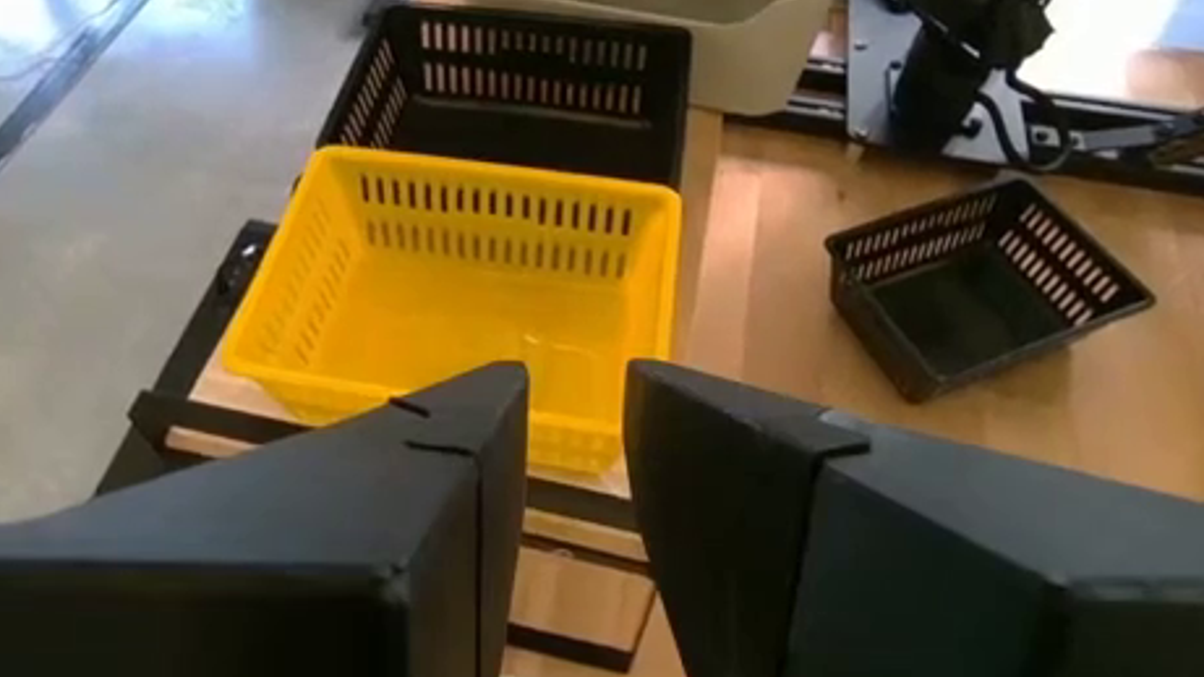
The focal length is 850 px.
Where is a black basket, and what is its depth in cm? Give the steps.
Position in the image: (972, 280)
Opposite edges: (852, 327), (1088, 236)
Span in pixels = √((1088 − 852)² + (327 − 236)²) = 253 px
Actual span ≈ 16.2 cm
Depth = focal length × actual span / span in pixels = 850 × 16.2 / 253 = 54.4 cm
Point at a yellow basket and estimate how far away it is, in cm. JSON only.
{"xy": [450, 262], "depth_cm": 39.2}
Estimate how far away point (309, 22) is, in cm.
247.5
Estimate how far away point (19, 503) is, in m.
1.475
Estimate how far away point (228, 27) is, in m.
2.486
